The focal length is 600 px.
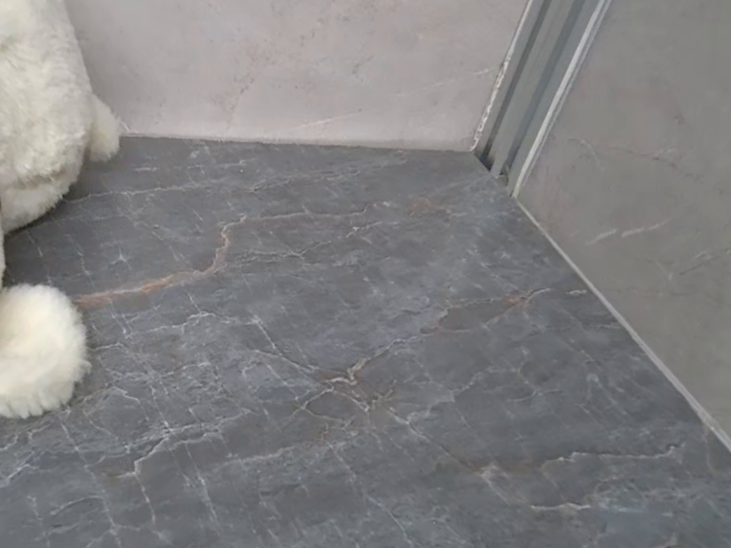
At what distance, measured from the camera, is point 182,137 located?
43.5 centimetres

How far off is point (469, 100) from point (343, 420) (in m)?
0.333

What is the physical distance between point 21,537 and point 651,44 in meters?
0.471

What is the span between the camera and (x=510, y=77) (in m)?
0.516

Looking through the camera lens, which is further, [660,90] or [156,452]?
[660,90]

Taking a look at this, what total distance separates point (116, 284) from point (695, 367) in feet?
1.133

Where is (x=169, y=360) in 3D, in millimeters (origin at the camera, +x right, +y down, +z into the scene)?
(-86, 35, 246)

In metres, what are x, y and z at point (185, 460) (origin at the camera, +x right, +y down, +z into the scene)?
(-0.068, 0.066, 0.210)

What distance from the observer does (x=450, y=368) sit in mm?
291

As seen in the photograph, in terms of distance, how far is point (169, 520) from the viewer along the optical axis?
0.190 metres

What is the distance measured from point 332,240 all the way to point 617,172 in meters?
0.235

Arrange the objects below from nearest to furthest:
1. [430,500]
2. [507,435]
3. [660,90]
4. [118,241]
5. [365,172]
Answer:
[430,500] → [507,435] → [118,241] → [365,172] → [660,90]

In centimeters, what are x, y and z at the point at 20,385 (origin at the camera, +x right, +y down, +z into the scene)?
(-12.6, 3.7, 19.4)

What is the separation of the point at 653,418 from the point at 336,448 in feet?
0.506

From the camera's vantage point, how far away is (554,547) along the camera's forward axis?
22.9cm

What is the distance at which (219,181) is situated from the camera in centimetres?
37.1

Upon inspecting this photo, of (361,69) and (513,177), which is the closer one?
(361,69)

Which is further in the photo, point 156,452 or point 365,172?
point 365,172

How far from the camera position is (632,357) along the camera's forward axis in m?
0.336

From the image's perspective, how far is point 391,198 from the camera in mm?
403

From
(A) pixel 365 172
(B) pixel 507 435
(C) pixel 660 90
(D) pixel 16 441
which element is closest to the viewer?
(D) pixel 16 441

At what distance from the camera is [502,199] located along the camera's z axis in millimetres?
440

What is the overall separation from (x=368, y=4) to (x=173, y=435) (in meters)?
0.331
